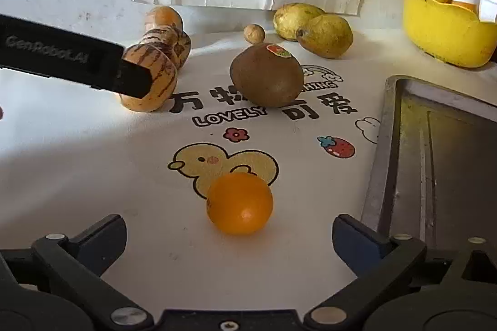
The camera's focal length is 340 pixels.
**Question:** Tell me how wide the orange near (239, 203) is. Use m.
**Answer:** 0.03 m

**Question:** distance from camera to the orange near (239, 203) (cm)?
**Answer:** 17 cm

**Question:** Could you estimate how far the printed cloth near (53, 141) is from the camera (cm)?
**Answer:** 23 cm

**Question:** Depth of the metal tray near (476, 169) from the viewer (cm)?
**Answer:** 24 cm

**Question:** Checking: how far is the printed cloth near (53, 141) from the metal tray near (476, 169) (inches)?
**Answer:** 14 in

